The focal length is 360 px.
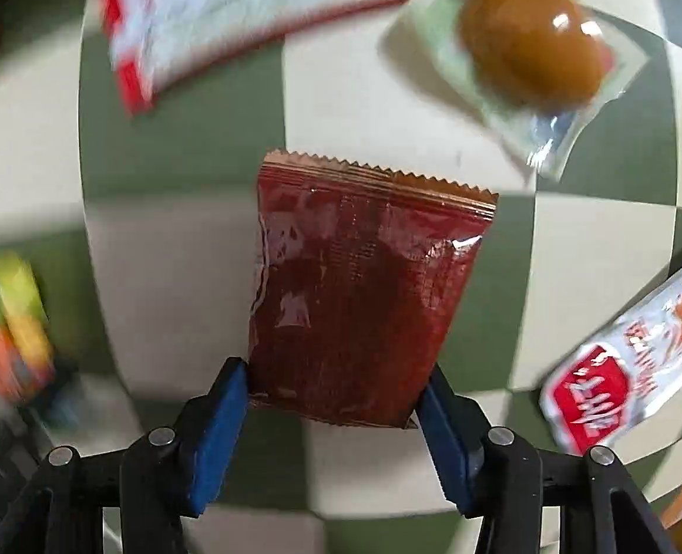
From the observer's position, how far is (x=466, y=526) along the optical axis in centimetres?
18.4

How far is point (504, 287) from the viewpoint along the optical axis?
0.14 metres

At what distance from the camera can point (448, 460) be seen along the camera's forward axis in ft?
0.26

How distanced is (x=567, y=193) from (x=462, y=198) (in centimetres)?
7.2

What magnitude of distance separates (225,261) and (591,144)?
0.16 metres

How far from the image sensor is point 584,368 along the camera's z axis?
143 mm

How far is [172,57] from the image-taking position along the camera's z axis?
10.4 centimetres

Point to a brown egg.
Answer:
(533, 44)

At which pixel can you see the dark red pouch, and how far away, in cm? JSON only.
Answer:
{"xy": [356, 297], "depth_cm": 10.0}

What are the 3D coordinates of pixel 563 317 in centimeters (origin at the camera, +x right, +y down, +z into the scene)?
(10.1, 1.8, 14.0)

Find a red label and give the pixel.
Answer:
(650, 343)

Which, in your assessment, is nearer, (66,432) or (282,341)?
(282,341)

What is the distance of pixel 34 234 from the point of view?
12.9 centimetres

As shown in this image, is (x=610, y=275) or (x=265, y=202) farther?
(x=610, y=275)

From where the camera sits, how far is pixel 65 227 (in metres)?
0.13

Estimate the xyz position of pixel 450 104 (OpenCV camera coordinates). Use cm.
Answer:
(4.0, -6.2, 11.5)

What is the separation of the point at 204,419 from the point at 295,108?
0.10 meters

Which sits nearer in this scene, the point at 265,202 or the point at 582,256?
the point at 265,202

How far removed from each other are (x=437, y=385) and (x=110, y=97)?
0.17 m

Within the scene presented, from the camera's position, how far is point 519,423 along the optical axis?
0.516ft
